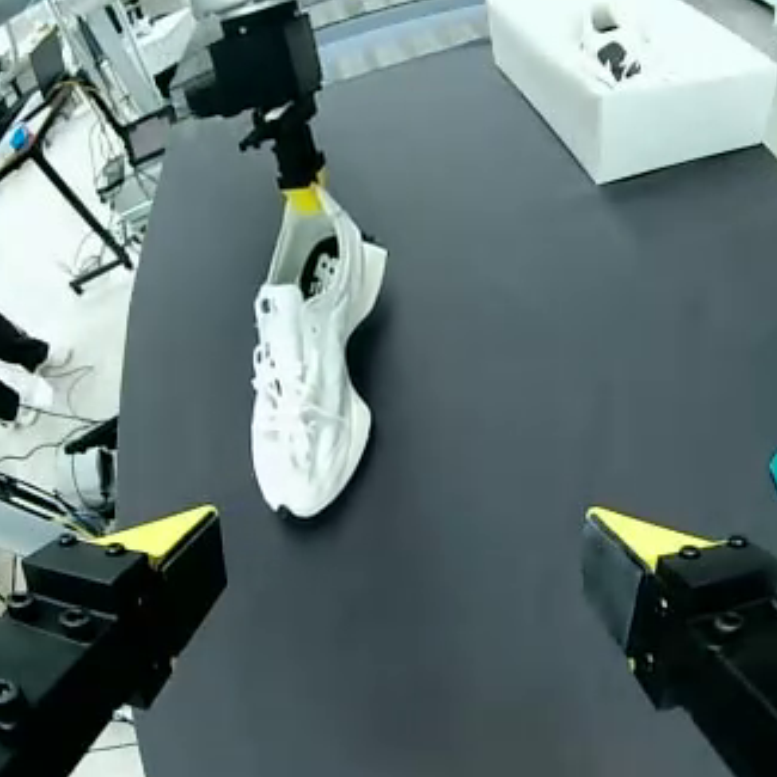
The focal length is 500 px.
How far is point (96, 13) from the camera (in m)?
1.437
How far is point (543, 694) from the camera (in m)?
0.323
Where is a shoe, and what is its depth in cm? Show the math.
Position in the image: (311, 421)
Edge pixels: (298, 517), (329, 194)
Span in pixels = √((329 − 298)² + (517 − 194)²) = 324 px
Real span ≈ 28.6 cm
Depth = focal length × real span / span in pixels = 500 × 28.6 / 324 = 44.1 cm
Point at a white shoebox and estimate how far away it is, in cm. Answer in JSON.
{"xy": [699, 94], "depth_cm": 48.8}
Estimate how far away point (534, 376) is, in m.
0.480
